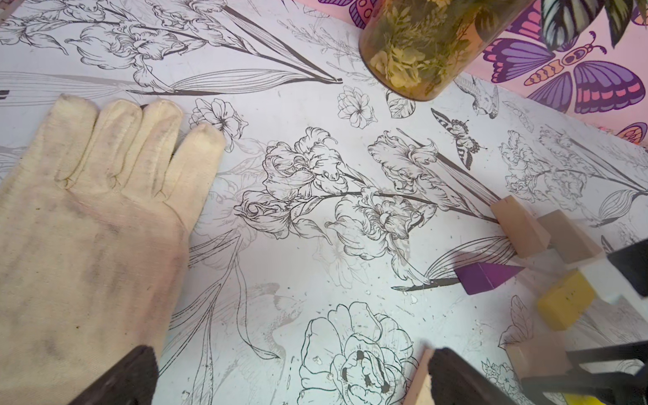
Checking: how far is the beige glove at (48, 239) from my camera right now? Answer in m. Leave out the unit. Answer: 0.17
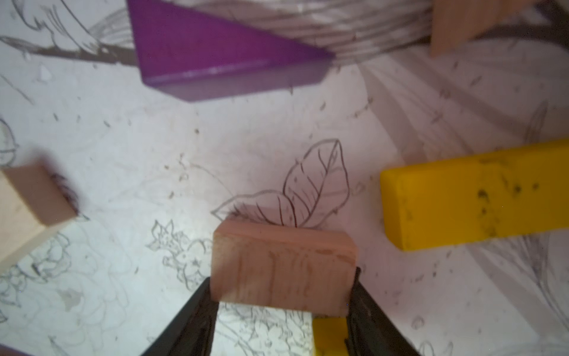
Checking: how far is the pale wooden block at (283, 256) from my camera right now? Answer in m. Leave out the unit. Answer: 0.08
